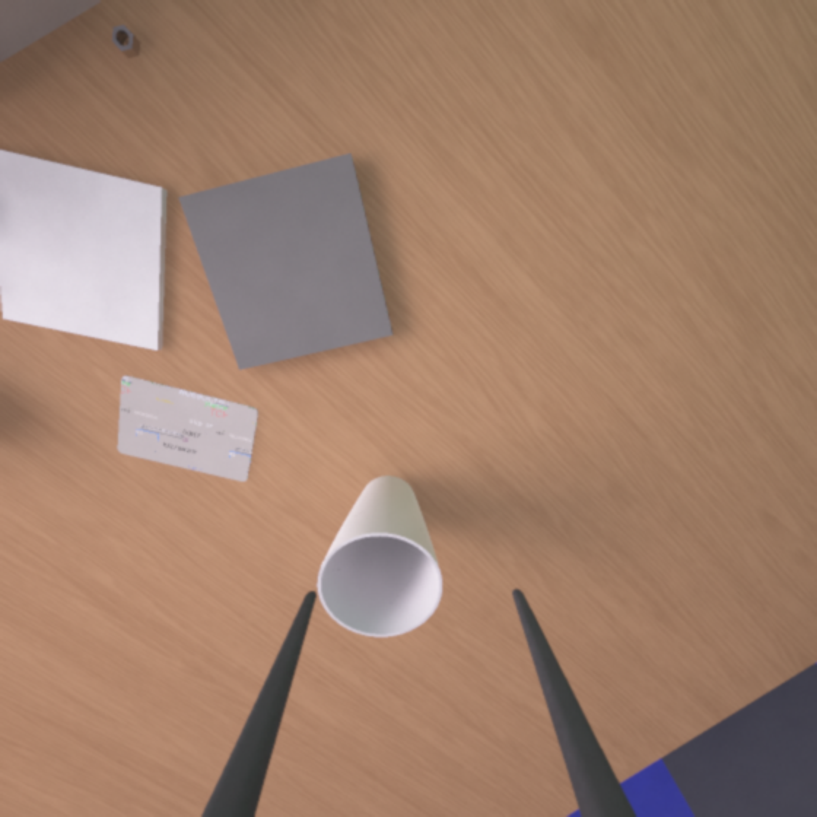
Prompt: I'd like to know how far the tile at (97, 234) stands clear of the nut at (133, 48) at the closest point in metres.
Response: 0.06

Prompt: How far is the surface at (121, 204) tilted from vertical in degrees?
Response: 90

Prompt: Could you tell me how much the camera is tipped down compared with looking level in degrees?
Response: 75

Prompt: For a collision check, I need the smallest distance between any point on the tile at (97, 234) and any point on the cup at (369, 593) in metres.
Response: 0.15

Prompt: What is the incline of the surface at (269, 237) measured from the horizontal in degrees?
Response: 0

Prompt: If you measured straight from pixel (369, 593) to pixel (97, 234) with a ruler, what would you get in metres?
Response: 0.25

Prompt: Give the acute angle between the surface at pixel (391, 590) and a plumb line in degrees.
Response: 8

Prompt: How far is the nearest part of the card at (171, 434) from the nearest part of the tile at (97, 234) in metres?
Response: 0.02

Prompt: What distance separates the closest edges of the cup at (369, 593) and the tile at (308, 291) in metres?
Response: 0.09

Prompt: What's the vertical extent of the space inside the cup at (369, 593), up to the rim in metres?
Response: 0.08

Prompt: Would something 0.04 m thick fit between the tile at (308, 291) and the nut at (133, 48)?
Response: yes

